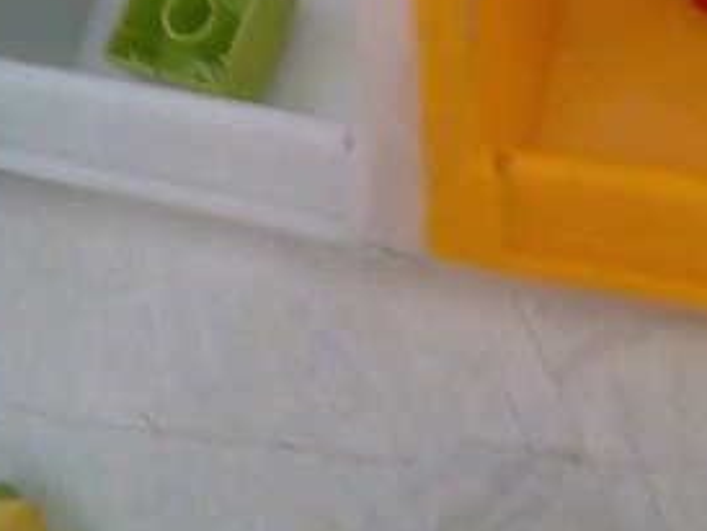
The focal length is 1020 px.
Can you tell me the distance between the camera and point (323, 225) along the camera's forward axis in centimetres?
19.7

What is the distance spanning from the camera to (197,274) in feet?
0.801

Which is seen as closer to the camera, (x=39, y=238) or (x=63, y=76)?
(x=63, y=76)

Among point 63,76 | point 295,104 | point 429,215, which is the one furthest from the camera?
point 295,104

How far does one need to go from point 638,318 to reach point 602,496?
0.121 ft

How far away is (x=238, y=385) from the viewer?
0.777 ft

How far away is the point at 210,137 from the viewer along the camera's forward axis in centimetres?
19.8

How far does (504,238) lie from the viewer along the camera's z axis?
0.181m

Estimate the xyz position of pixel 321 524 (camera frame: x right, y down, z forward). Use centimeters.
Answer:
(-0.7, 5.6, 22.7)

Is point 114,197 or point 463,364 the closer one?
point 463,364

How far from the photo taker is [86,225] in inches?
10.05

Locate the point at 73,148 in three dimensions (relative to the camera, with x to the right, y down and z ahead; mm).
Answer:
(-58, -25, 213)

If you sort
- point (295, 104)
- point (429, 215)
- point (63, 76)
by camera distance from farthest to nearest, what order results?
point (295, 104) → point (63, 76) → point (429, 215)

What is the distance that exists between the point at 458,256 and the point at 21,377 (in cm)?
12.3

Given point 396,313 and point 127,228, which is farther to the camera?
point 127,228

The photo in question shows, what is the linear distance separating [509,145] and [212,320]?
0.086 meters

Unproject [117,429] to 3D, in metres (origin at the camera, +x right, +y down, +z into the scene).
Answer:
(-0.055, 0.038, 0.245)

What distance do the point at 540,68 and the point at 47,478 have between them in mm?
149

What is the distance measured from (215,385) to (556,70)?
10.5 cm

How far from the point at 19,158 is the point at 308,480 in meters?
0.094

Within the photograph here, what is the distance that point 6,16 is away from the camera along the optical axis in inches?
9.46

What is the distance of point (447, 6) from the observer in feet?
0.506

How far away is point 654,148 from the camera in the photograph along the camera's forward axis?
21.0cm
